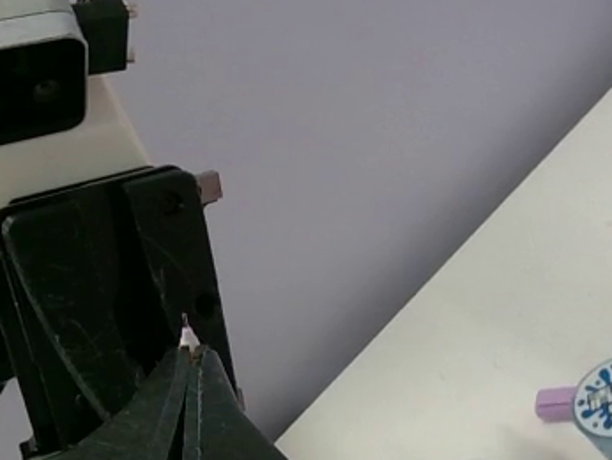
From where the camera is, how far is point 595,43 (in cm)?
87.2

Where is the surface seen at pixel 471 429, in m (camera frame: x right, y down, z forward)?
(0.141, 0.172, 0.609)

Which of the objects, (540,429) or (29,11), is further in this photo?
(540,429)

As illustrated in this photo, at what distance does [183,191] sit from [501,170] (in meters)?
0.713

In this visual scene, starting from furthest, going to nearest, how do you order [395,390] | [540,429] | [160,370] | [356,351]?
1. [356,351]
2. [395,390]
3. [540,429]
4. [160,370]

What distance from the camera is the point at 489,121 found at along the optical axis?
0.849 meters

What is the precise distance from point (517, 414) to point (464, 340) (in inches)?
4.71

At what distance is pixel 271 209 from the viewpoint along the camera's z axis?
786mm

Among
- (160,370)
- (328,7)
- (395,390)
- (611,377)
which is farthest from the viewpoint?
(328,7)

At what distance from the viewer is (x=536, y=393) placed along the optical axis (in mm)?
572

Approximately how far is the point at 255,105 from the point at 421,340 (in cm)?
30.6

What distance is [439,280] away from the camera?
79.5 centimetres

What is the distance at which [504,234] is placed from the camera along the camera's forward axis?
773 mm

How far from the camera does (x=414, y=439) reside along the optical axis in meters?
0.647

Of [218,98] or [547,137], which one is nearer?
[218,98]

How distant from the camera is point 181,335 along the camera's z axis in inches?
7.59

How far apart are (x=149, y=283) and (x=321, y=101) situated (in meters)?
0.604

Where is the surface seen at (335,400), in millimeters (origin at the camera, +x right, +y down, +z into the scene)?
(31, 190, 771)

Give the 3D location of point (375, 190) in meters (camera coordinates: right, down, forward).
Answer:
(0.078, -0.045, 0.822)

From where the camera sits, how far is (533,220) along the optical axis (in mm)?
757

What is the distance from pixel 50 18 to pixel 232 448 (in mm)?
141

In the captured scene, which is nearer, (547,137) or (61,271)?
(61,271)

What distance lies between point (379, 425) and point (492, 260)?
0.695 feet
